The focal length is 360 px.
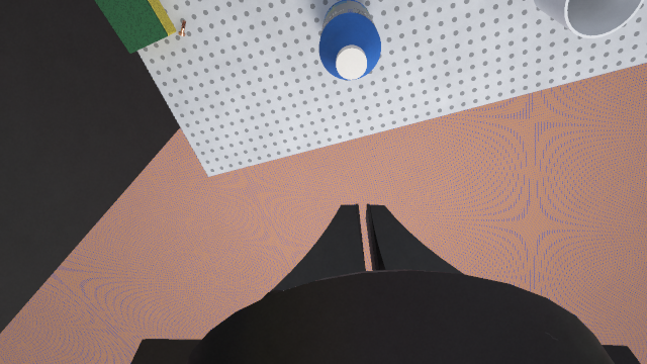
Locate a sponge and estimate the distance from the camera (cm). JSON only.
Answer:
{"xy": [136, 21], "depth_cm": 48.7}

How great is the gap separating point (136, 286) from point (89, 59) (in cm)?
153.0

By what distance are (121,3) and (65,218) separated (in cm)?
37.0

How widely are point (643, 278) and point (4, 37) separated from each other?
2501 mm

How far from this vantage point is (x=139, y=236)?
1738 mm

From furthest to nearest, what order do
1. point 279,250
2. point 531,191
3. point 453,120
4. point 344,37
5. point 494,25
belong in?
point 279,250, point 531,191, point 453,120, point 494,25, point 344,37

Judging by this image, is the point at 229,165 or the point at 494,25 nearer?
the point at 494,25

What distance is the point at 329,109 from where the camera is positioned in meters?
0.586

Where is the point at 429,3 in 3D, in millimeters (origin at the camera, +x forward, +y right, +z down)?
(497, 145, -245)

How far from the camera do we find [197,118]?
60.3cm

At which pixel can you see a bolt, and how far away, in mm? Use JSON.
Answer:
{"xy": [182, 28], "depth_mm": 519}

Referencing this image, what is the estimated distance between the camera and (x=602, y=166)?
1.443m

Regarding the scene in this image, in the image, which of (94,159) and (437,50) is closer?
(437,50)

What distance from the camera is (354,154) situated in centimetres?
145.3

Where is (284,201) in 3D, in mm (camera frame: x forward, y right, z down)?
(1595, -172, 87)

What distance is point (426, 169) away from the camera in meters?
1.479

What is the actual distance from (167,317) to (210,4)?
2.019 m

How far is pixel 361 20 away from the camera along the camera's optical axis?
14.94 inches

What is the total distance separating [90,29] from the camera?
77.4 cm

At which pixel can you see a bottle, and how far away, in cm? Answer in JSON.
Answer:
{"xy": [350, 36], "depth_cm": 36.6}
